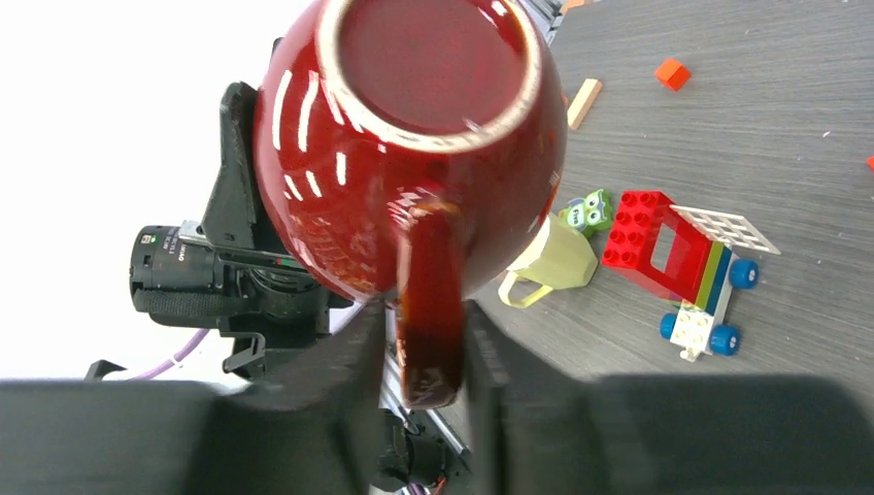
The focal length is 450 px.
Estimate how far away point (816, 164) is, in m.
0.403
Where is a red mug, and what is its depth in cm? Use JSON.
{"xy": [410, 118], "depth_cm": 11.5}
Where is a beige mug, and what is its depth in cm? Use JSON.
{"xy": [557, 262], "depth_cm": 49.7}
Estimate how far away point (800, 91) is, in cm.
43.5
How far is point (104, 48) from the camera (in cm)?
58.0
